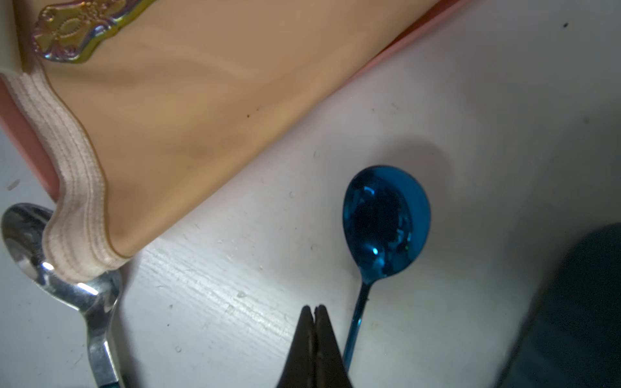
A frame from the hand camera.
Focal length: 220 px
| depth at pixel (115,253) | 8.9 cm |
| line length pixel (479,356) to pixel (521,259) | 6.2 cm |
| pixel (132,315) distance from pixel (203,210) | 7.0 cm |
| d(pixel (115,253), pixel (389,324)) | 14.5 cm |
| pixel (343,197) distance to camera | 12.4 cm |
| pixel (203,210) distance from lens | 12.1 cm |
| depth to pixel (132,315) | 12.3 cm |
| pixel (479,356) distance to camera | 13.6 cm |
